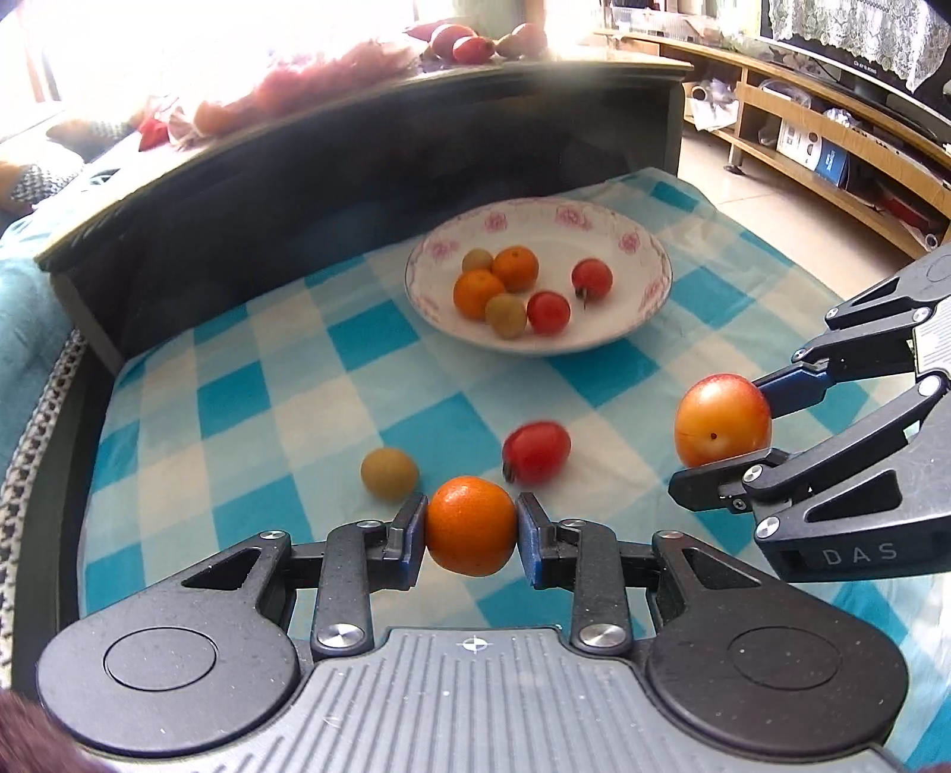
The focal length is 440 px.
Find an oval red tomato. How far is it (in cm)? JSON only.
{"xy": [537, 451], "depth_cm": 20.2}
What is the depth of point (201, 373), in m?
0.292
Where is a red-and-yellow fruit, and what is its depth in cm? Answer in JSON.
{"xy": [723, 420], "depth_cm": 13.9}
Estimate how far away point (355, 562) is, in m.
0.087
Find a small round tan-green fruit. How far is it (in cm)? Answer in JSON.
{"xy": [390, 473], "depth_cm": 20.4}
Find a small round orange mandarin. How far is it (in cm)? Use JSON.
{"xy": [471, 525], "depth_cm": 12.7}
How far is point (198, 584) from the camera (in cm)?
6.9
